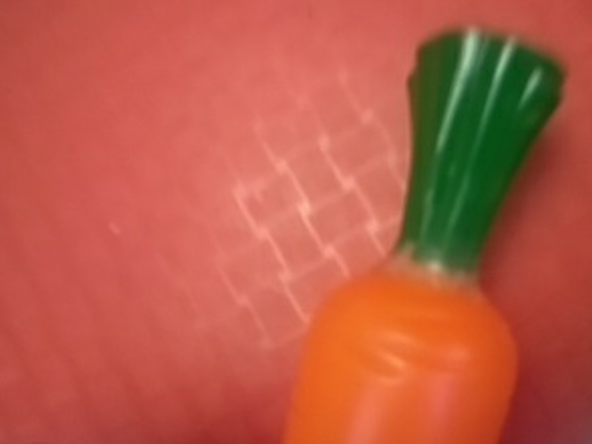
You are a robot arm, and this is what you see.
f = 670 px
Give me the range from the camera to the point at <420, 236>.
0.09 m
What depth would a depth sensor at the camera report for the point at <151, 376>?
0.11 m
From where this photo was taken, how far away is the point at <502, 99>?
0.08 m
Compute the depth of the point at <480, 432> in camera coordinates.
0.08 m
